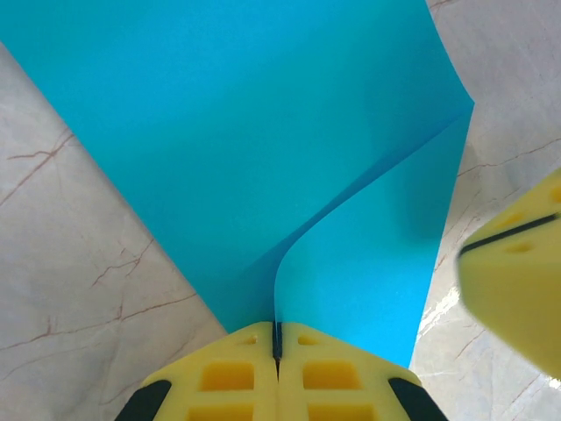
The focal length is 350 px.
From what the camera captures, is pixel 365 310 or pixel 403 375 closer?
pixel 403 375

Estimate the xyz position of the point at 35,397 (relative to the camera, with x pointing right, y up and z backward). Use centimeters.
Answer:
(-5.4, -4.2, -7.7)

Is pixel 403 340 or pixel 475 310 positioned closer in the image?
pixel 475 310

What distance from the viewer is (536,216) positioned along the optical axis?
2.97 inches

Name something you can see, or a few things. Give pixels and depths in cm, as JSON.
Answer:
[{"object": "thin paper", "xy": [263, 132], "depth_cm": 8.6}]

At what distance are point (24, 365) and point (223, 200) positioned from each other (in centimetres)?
5.7

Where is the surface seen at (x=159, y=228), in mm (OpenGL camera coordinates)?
(-27, -4, -81)

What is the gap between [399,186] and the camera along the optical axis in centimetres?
10.1

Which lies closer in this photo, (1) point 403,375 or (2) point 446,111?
(1) point 403,375

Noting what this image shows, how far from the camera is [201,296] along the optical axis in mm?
86

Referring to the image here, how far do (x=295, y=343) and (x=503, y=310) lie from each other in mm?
44

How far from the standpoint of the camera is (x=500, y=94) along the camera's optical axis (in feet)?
0.36

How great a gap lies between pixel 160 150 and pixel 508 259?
0.252 feet

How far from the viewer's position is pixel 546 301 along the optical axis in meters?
0.06

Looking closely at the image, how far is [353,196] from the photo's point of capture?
9.6 centimetres

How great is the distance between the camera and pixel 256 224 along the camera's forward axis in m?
0.09

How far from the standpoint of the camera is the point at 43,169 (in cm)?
7.2
